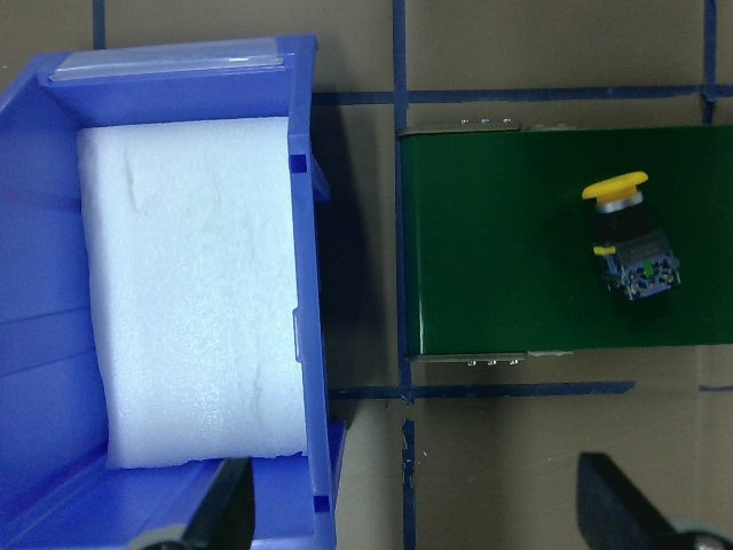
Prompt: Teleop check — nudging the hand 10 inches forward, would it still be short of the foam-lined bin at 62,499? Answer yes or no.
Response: no

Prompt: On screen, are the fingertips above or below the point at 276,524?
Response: The fingertips appear above the point at 276,524 in the 2D image.

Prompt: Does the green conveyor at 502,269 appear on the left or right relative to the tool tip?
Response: right

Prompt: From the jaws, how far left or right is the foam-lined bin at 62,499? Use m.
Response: 0.217 meters left.

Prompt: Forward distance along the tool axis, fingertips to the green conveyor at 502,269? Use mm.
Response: The green conveyor at 502,269: 199 millimeters.

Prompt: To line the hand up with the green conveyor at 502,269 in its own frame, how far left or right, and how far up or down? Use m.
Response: Shift 0.074 meters right and 0.040 meters up.

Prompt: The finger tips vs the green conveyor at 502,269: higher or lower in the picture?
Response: In the picture, the finger tips appear lower than the green conveyor at 502,269.

